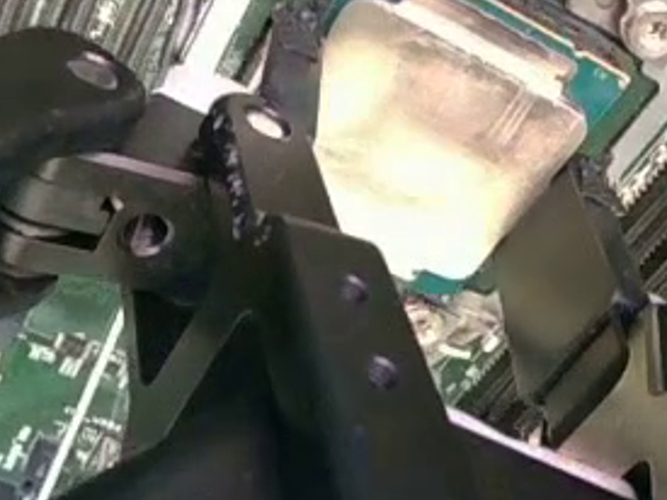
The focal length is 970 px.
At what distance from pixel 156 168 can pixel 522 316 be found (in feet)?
0.208

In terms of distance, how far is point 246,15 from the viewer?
15.0 cm

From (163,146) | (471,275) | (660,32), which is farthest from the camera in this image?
(471,275)

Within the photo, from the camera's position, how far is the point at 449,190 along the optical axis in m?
0.151

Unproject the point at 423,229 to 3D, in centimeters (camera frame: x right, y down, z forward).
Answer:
(1.5, -0.3, 15.6)

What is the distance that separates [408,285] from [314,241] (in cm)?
7.7

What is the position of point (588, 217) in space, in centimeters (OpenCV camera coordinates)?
(3.7, -0.5, 13.8)

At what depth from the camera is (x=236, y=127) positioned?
0.109m

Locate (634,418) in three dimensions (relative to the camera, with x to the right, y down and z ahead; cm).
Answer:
(3.3, 1.8, 10.6)

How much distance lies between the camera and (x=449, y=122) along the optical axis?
144mm

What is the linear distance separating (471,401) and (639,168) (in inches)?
2.47

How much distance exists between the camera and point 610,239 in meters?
0.135

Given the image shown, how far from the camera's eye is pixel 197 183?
10.6 centimetres

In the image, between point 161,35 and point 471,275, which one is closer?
point 161,35

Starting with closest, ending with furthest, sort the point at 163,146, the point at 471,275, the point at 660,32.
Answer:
the point at 163,146 < the point at 660,32 < the point at 471,275

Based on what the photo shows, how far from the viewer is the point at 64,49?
0.348 feet

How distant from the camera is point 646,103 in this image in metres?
0.156

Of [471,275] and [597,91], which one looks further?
[471,275]

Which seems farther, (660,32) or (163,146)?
(660,32)

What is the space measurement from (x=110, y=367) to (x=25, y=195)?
0.109 meters

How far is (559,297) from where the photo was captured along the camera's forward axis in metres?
0.136

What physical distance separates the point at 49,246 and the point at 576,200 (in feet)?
0.256
